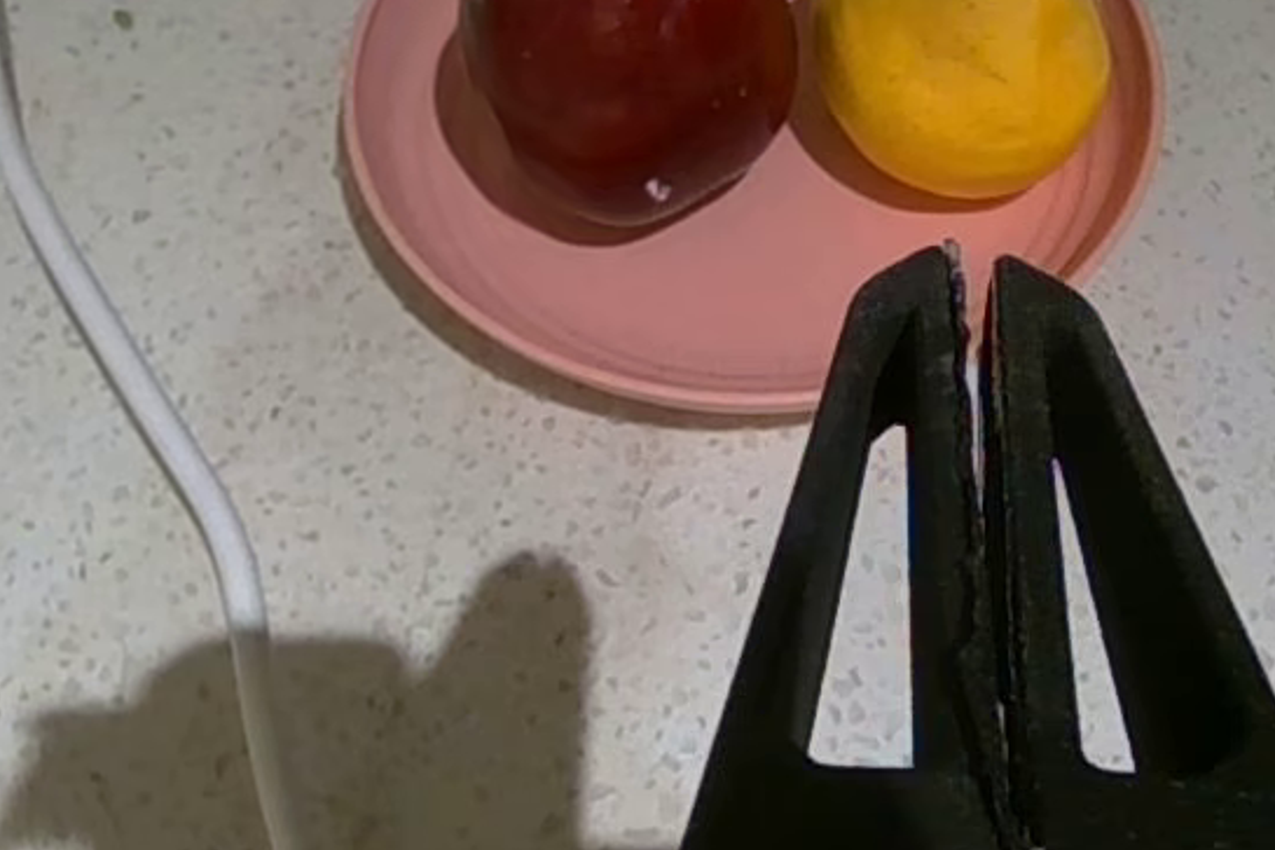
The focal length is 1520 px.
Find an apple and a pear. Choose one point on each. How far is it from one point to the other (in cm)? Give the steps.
Apple: pixel (630, 50), depth ≈ 31.0 cm
Pear: pixel (962, 50), depth ≈ 32.6 cm
Gap in the image plane ≈ 6.9 cm
Depth gap = 32.6 − 31.0 = 1.6 cm
Straight-line distance = √(gap in the image plane² + depth gap²) = √(6.9² + 1.6²) = 7.1 cm
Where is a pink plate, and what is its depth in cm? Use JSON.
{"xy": [681, 314], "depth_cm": 34.0}
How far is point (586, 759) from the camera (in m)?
0.29
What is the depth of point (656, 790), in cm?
28.7
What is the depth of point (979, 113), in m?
0.34
